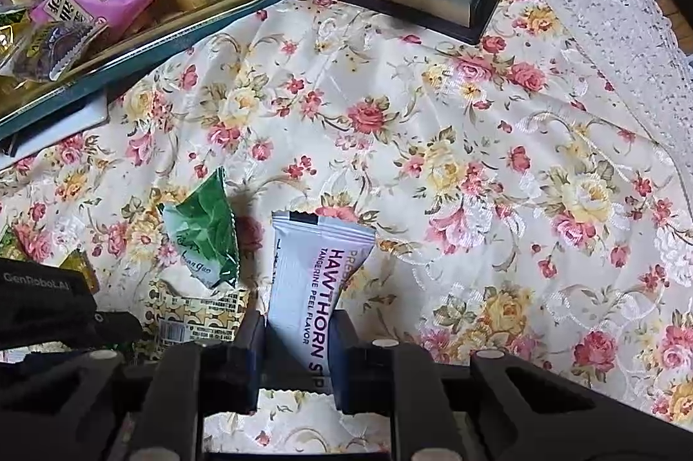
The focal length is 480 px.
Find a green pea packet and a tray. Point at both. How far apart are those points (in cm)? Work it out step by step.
Green pea packet: pixel (198, 226), depth ≈ 26.8 cm
Tray: pixel (2, 107), depth ≈ 31.4 cm
Offset across the image ≈ 19.3 cm
Depth offset = 31.4 - 26.8 = 4.6 cm
Total distance = √(offset across the image² + depth offset²) = √(19.3² + 4.6²) = 19.8 cm
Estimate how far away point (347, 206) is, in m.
0.277
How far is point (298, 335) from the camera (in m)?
0.135
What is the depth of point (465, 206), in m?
0.255
